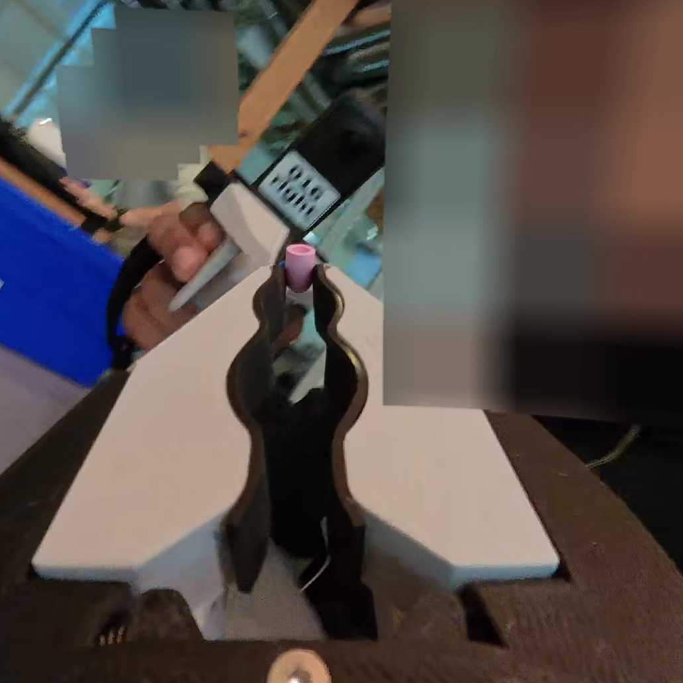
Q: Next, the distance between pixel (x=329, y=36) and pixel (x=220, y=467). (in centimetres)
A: It comes to 332.6 cm.
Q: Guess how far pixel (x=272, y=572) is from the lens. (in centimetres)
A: I'd estimate 40.0 cm.
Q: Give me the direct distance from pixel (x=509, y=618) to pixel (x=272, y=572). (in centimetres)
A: Looks like 37.3 cm.
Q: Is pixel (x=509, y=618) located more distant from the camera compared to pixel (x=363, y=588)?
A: no
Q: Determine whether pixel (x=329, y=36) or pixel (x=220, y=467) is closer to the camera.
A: Should be pixel (x=220, y=467).
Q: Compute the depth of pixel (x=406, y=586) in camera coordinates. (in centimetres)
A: The depth is 7.2 cm.
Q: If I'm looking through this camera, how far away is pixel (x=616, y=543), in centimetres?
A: Close to 7.1 cm.
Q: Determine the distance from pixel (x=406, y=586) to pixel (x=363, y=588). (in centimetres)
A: Roughly 34.0 cm.
